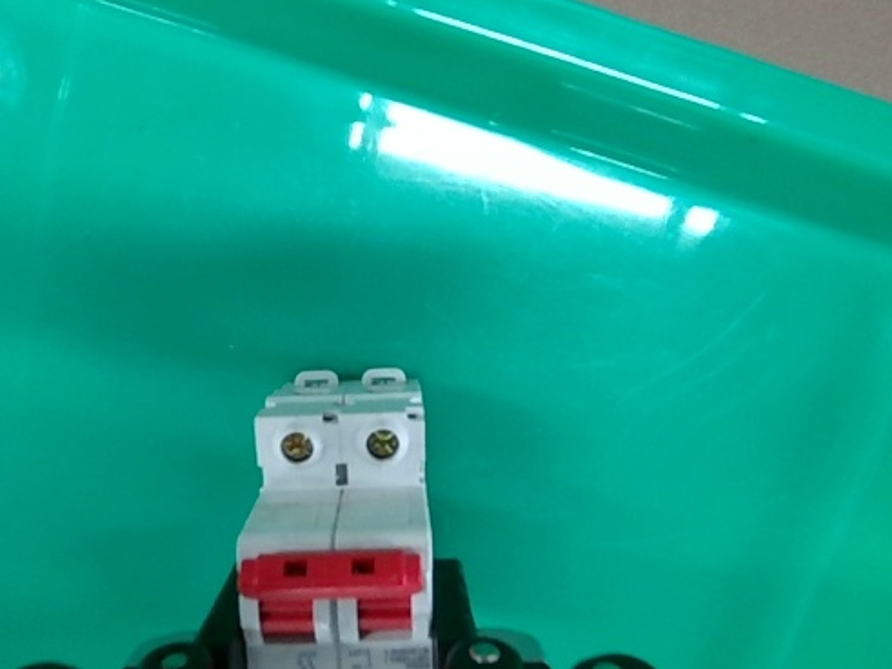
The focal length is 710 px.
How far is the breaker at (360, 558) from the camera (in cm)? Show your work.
True span ~ 3.5 cm
Opposite edges: (236, 562), (431, 556)
Apparent span = sqrt((431 - 236)**2 + (562 - 556)**2) = 195 px
Distance from the camera = focal length * true span / apparent span = 710 * 3.5 / 195 = 12.7 cm
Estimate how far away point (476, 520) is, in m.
0.194
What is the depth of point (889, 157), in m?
0.151
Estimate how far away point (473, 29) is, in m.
0.147
